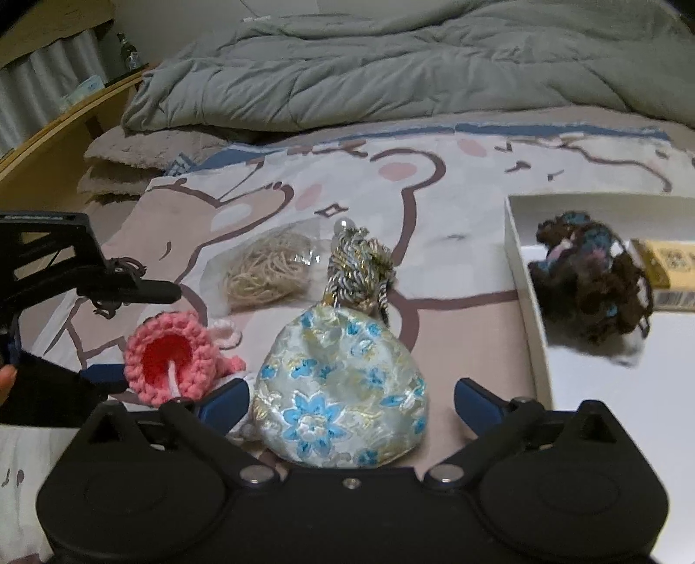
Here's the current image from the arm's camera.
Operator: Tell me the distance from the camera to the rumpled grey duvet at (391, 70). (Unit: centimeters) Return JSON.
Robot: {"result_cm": 49.7}
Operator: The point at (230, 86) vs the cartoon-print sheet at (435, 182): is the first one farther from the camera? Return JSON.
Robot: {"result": true}
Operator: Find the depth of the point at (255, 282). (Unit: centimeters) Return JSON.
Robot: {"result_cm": 25.2}
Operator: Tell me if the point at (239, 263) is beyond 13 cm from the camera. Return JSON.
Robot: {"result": true}
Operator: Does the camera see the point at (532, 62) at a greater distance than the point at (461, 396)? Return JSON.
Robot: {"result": true}
